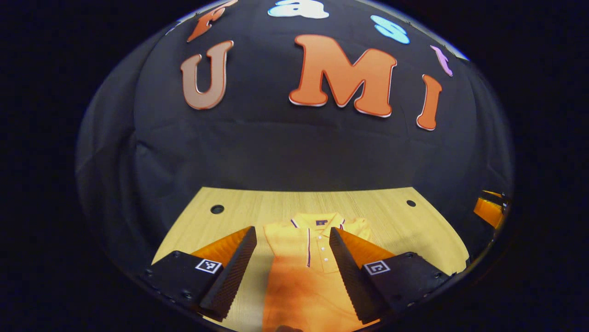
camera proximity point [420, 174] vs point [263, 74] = point [263, 74]
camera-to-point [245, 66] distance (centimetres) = 36
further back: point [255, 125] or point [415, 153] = point [415, 153]
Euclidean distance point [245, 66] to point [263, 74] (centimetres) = 8
